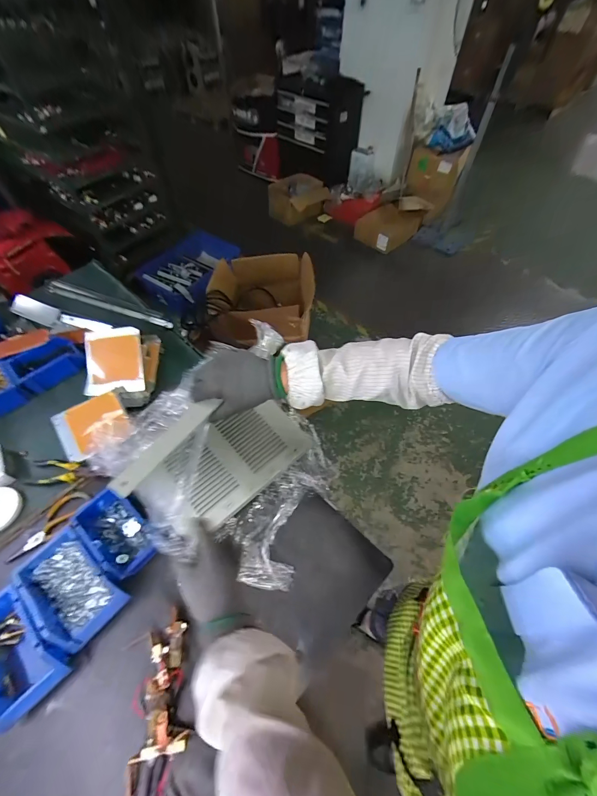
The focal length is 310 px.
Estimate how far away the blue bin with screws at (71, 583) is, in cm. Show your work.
Opposite edges: (32, 557), (98, 633)
Real size ~ 18.8 cm
Apparent size = sqrt((98 - 32)**2 + (633 - 557)**2) = 101 px
Depth = focal length * real size / apparent size = 310 * 18.8 / 101 = 57.7 cm
